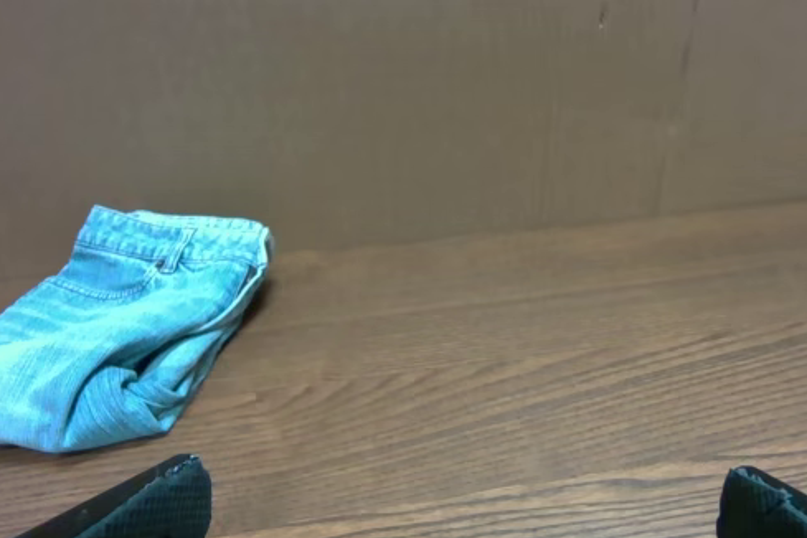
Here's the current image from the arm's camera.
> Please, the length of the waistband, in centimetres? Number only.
18.1
